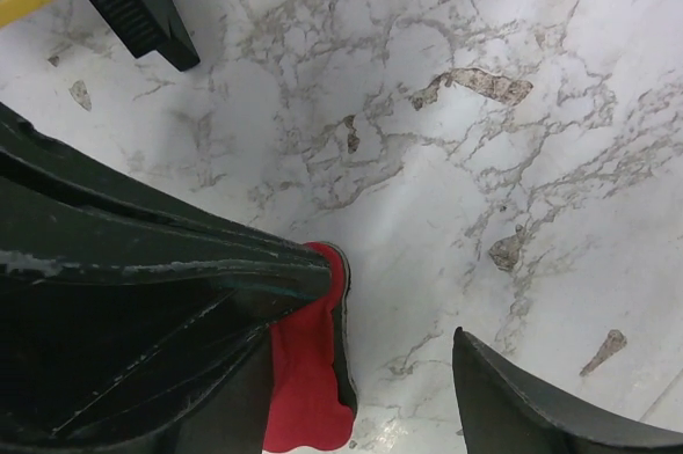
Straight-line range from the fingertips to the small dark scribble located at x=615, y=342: 9cm.
